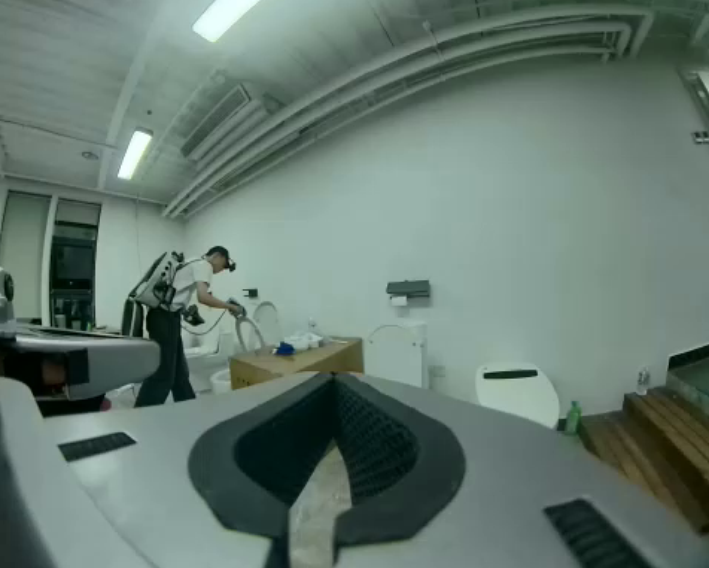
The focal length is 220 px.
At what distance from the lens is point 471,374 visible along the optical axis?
4.566 feet

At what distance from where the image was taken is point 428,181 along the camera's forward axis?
146.5 centimetres

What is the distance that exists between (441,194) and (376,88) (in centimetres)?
94.7

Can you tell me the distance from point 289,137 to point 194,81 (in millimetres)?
1075

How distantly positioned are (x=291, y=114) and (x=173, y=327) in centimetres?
190.3

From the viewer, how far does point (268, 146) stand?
193.9 centimetres

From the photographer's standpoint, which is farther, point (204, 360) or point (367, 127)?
point (204, 360)

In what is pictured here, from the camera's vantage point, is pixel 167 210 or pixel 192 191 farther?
pixel 167 210

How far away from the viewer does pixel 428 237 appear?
4.910 feet

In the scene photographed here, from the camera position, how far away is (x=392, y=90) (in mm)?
1433

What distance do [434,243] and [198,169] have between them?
110.01 inches

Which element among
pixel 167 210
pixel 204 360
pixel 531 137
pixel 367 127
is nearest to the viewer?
pixel 531 137

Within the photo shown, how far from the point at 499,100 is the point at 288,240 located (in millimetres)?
2148

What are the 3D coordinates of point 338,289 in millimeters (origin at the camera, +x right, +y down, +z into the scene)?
(-129, 51, 1876)

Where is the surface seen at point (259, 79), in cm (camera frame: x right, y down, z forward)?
(-78.5, -173.8, 138.1)

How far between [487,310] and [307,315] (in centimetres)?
147.0

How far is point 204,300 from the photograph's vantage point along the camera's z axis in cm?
142.3

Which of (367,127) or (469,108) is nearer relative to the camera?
(469,108)

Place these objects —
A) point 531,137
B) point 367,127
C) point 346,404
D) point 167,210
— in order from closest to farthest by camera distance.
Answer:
point 346,404, point 531,137, point 367,127, point 167,210

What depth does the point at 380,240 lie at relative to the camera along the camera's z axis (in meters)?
1.67

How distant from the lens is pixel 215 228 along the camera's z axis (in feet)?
9.62

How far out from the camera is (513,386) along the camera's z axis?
1.00 meters

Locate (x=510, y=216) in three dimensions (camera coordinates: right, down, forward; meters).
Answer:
(0.979, -0.398, 1.233)
